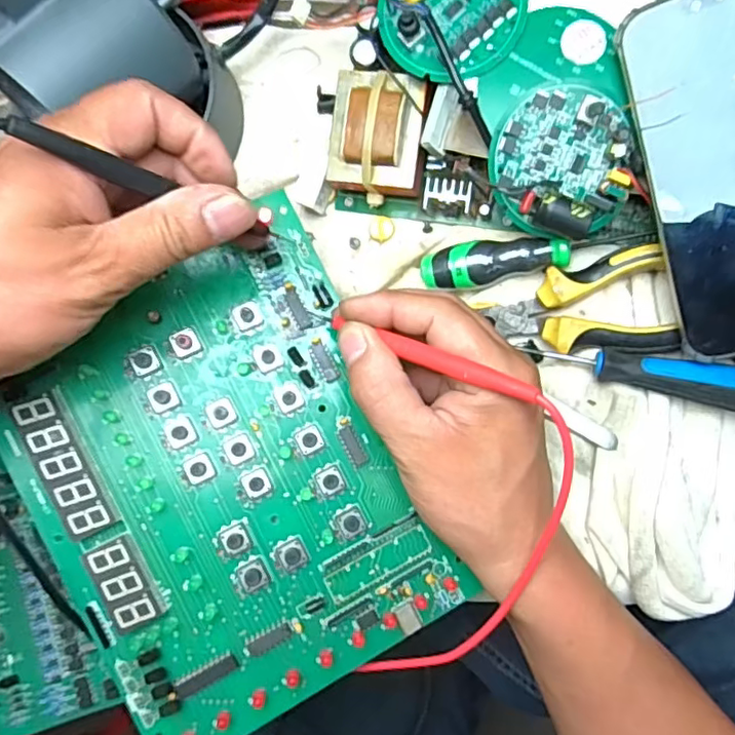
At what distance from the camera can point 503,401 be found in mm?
242

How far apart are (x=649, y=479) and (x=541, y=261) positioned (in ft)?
0.403

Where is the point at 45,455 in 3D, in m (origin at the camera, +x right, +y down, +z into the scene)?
(-0.134, 0.037, 0.271)

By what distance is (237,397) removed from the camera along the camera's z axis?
290 millimetres

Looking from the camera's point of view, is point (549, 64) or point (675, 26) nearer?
point (675, 26)

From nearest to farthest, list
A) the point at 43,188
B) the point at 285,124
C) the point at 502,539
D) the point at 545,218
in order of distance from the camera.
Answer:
the point at 43,188 < the point at 502,539 < the point at 545,218 < the point at 285,124

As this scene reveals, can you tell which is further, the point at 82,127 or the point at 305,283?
the point at 305,283

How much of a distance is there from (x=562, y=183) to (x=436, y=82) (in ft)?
0.258

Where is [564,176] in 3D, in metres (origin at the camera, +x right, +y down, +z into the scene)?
(0.096, -0.093, 0.289)

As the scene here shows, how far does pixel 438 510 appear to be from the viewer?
256 mm

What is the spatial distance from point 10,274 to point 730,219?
0.284 meters

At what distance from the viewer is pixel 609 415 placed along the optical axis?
302 millimetres

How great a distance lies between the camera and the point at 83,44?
0.952 ft

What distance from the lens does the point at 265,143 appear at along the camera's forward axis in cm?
36.4

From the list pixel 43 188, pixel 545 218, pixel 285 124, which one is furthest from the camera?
pixel 285 124

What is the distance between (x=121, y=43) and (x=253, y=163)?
8.8 cm

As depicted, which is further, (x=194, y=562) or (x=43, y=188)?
(x=194, y=562)

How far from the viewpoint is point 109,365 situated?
0.287 meters

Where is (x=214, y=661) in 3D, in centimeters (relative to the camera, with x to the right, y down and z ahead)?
(-6.7, 13.0, 27.5)

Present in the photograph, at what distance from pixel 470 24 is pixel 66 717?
40.4 cm

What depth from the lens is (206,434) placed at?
28.7cm

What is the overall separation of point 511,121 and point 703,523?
8.74 inches

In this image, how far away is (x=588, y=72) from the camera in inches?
11.06
